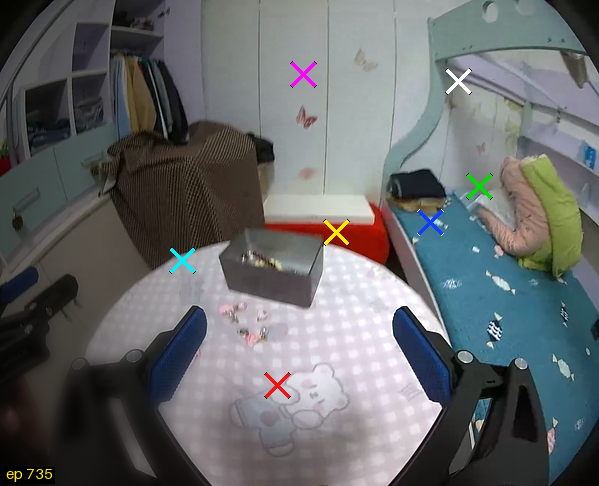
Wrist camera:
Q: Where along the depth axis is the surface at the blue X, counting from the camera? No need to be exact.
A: ~1063 mm
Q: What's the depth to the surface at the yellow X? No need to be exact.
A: ~1210 mm
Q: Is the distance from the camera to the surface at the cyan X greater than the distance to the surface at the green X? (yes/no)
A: no
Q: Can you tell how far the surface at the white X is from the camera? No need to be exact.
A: ~909 mm
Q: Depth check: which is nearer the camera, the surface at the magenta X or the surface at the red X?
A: the surface at the red X
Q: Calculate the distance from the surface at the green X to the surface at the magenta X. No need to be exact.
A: ~1400 mm
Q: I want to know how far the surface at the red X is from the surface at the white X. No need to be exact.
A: ~1690 mm
